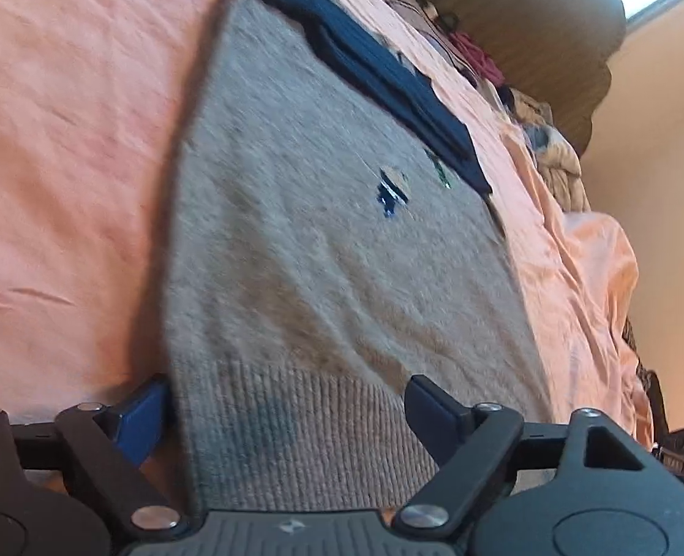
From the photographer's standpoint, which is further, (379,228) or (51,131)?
(379,228)

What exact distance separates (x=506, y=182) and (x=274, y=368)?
686 mm

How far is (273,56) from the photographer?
0.30 meters

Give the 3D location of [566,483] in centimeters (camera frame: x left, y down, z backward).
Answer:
(-4.0, 3.5, -6.7)

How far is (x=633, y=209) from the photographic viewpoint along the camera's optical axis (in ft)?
7.22

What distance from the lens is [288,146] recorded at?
262 mm

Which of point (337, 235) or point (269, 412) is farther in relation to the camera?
point (337, 235)

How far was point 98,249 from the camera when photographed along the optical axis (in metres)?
0.14

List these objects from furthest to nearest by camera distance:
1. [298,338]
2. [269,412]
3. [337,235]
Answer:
[337,235] > [298,338] > [269,412]

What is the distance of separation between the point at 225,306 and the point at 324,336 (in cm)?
4.7

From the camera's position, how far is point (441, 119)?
54.3 centimetres

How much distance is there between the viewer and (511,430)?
0.09 meters

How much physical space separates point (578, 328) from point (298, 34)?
2.130ft

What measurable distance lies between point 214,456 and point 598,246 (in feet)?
3.65

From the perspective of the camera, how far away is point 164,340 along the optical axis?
0.463 feet

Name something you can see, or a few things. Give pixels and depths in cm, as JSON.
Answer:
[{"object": "grey sweater", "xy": [328, 257], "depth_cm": 24.2}]

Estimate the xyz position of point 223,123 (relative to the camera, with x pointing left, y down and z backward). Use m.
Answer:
(0.060, -0.079, -0.221)

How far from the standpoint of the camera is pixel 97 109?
0.17 meters
